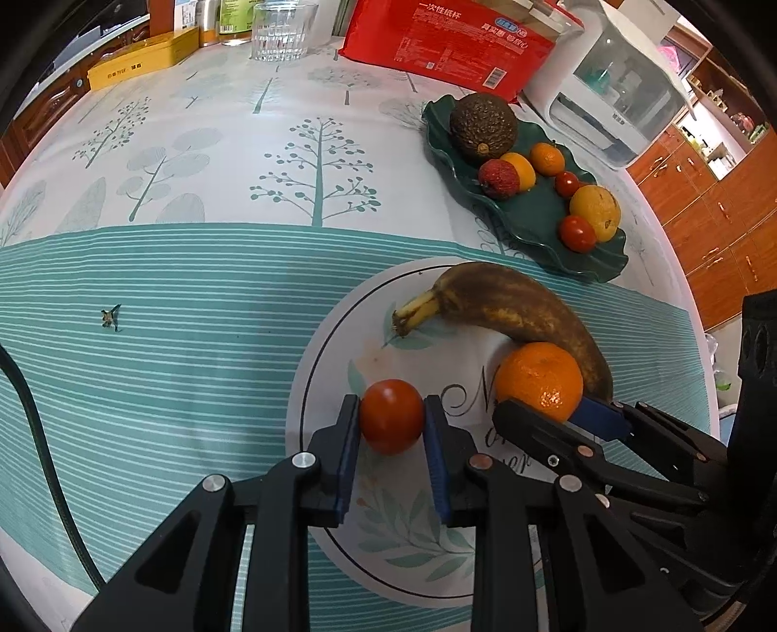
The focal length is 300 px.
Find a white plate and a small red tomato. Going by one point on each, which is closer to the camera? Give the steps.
White plate: pixel (339, 311), depth ≈ 14.7 cm
Small red tomato: pixel (391, 416), depth ≈ 10.7 cm
Comparison: 10.7 < 14.7
Closer to the camera: small red tomato
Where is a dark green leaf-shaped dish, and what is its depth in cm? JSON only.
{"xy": [534, 219], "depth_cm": 21.6}
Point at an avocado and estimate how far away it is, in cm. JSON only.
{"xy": [481, 127], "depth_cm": 18.8}
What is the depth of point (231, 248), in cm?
14.2
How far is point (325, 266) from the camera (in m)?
0.154
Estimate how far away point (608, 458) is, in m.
0.163
